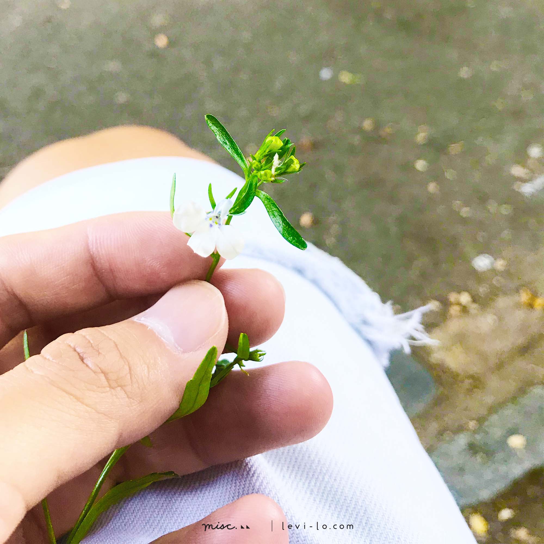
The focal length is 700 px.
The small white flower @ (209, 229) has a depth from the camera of 12 centimetres.
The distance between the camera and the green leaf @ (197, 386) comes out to 13 centimetres.
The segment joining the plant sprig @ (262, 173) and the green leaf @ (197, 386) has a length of 4 centimetres.
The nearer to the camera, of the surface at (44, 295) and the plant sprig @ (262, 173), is the plant sprig @ (262, 173).
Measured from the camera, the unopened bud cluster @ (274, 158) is 12 centimetres away.
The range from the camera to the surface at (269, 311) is 16 centimetres.
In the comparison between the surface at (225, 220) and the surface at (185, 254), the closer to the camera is the surface at (225, 220).
